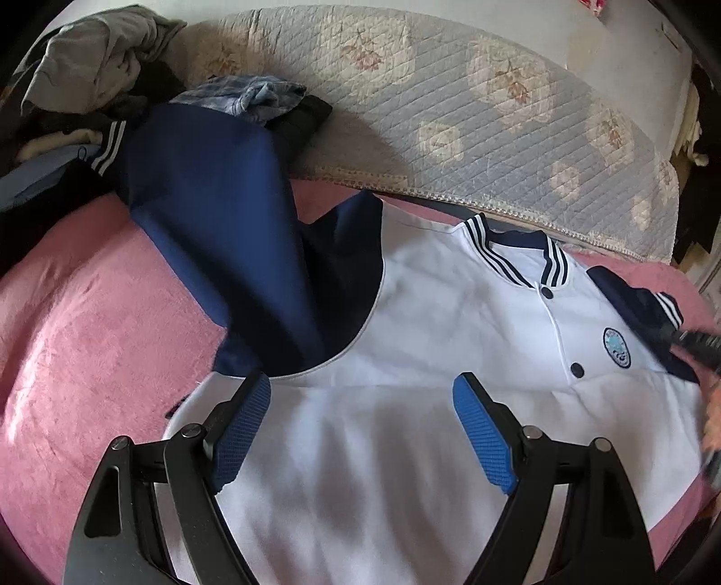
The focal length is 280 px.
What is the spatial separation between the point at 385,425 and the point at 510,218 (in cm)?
43.8

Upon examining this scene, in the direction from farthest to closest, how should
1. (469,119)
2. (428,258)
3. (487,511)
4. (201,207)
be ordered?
(469,119) > (428,258) > (201,207) > (487,511)

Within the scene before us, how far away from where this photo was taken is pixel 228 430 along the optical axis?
73 mm

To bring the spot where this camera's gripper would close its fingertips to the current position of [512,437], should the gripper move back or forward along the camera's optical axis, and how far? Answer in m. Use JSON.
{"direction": "back", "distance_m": 0.063}

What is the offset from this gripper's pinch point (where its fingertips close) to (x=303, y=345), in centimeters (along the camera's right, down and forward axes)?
(-3.6, -0.6, 4.7)

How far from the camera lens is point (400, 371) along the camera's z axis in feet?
0.589

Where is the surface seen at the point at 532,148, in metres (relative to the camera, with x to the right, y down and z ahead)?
(0.340, -0.299, 0.404)

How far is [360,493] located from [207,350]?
129 mm

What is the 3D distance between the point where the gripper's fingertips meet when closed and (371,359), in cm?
5.2

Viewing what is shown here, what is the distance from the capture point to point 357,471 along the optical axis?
12.6 centimetres

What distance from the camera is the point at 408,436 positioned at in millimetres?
148

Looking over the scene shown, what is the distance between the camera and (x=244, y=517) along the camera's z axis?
0.325ft

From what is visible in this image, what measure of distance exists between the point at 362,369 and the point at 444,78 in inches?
20.02

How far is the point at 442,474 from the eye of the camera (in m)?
0.135

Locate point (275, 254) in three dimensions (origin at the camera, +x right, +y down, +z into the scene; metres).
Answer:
(-0.063, -0.035, 0.202)

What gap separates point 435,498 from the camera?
0.123 meters

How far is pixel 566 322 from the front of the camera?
248mm

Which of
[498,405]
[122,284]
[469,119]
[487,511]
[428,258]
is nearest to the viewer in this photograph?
[498,405]

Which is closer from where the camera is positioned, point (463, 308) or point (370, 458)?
point (370, 458)

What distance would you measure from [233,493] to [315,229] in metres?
0.226

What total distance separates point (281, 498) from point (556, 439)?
207 millimetres

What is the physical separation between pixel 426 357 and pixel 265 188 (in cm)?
19.6

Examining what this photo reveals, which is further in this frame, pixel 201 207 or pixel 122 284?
pixel 201 207

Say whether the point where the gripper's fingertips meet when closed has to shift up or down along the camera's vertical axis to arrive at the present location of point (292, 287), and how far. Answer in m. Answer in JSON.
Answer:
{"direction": "up", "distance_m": 0.044}

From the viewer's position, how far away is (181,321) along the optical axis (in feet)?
0.568

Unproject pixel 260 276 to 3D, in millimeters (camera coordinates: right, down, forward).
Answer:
(-74, -19, 200)

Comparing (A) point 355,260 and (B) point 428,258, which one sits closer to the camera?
(A) point 355,260
